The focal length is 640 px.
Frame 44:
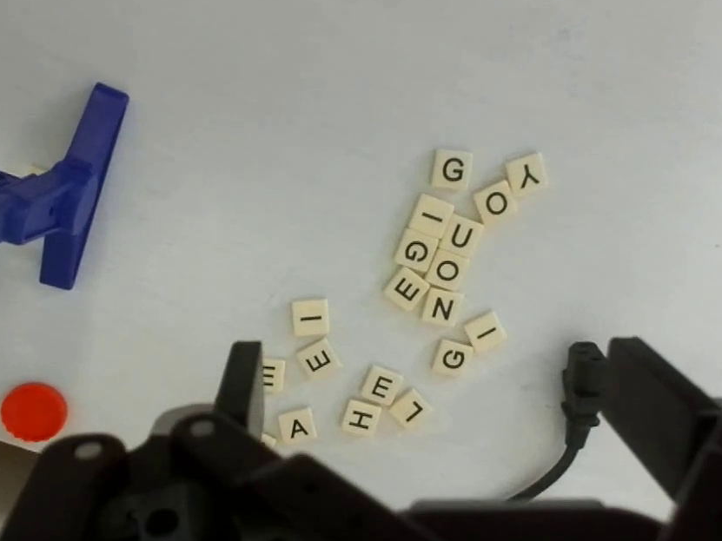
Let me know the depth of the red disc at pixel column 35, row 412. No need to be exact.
About 0.32 metres.

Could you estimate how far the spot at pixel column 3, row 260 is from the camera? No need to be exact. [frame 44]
About 0.30 metres.

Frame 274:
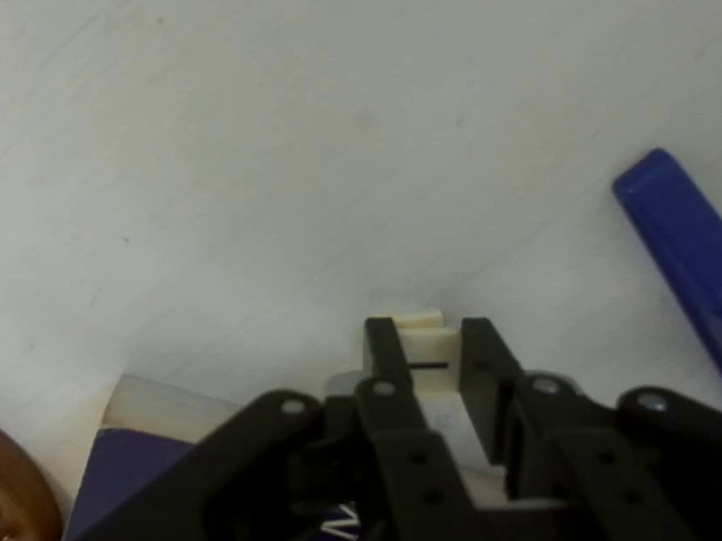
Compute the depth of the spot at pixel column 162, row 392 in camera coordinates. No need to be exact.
About 0.17 metres.

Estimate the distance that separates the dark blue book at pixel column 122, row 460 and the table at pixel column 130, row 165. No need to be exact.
About 0.07 metres.

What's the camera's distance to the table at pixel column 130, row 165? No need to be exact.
About 0.15 metres.

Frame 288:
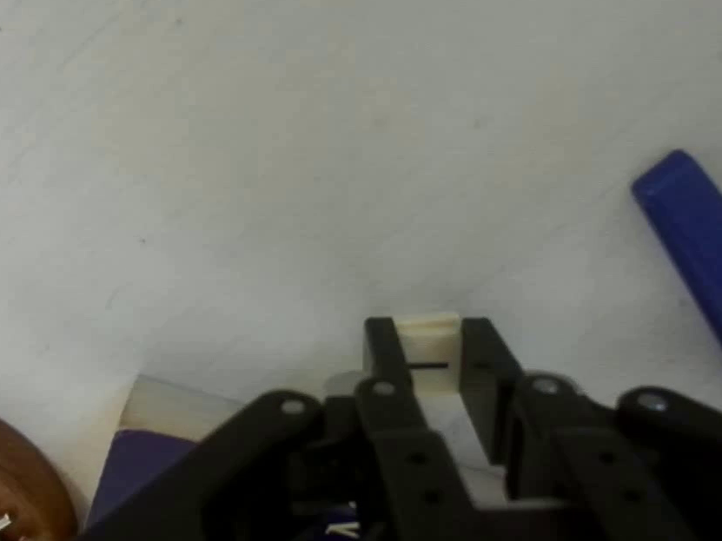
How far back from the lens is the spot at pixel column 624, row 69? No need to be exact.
About 0.16 metres.

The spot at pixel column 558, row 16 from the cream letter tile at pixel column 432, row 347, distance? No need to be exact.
About 0.09 metres.

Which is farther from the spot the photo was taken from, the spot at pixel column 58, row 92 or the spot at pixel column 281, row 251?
The spot at pixel column 281, row 251.

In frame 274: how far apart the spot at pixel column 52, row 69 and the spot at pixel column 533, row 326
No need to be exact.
About 0.14 metres.

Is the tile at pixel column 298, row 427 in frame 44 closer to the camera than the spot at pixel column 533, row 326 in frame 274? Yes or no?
No.

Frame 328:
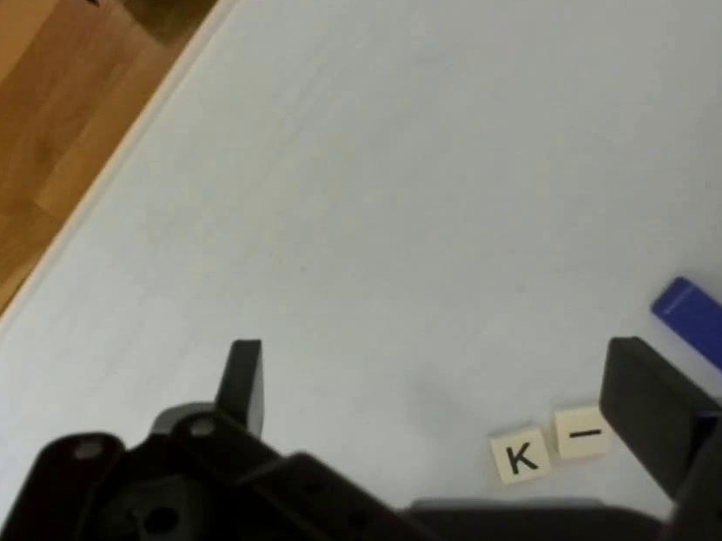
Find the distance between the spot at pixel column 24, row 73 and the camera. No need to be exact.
About 0.84 metres.

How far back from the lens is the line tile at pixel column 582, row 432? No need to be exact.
About 0.23 metres.

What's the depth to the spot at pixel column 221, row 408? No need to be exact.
About 0.12 metres.

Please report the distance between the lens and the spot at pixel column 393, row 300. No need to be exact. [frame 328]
About 0.22 metres.

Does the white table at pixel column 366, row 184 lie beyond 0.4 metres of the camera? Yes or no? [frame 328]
No.

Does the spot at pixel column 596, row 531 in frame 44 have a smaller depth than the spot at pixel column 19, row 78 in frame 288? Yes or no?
Yes.

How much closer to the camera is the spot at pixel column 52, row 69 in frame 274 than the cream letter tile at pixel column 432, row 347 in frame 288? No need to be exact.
0.03 metres.

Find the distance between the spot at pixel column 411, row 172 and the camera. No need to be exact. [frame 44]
About 0.32 metres.

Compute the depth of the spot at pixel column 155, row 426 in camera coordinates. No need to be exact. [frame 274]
About 0.15 metres.

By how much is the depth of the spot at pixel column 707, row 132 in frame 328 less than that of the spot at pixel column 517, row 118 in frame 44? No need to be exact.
0.11 metres.

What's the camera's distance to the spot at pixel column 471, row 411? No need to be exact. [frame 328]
About 0.23 metres.

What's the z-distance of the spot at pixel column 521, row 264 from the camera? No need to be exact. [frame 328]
About 0.22 metres.

